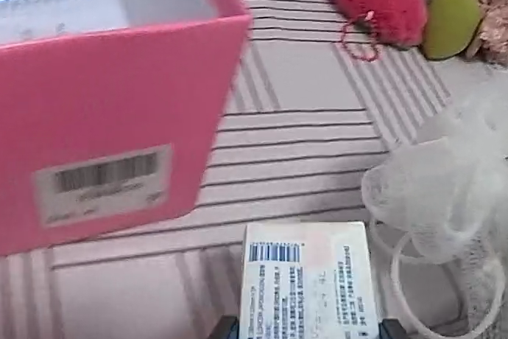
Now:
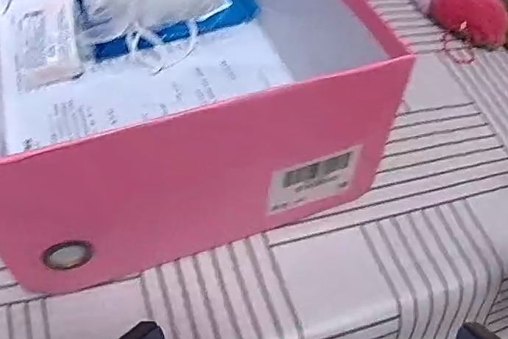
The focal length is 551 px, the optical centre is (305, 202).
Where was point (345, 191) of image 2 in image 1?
[158, 205]
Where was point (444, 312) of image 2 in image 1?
out of view
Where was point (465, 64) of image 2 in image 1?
[365, 62]
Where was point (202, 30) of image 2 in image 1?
out of view
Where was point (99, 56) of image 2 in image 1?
out of view
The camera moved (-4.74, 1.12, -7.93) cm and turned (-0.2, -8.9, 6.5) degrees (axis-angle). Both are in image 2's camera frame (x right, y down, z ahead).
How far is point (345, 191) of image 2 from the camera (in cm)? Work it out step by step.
Same point in image 1: (158, 205)
Lens distortion: small
Corrected for the turn = (158, 205) rotated by (0.2, 8.9, -6.5) degrees = (248, 214)
Shift in x = 248 - 345 = -97 px
Pixels from centre = 248 - 305 = -57 px
Depth = (focal length × move right - pixels from centre × move ahead) / shift = (551 × (-4.74) - (-57) × (-7.93)) / (-97) = (-2611.74 - 452.01) / (-97) = -3063.75 / (-97) = 31.6 cm
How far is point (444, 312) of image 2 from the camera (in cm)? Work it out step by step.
Same point in image 1: out of view, so can't triangulate
Depth by eye ≈ 30.4 cm
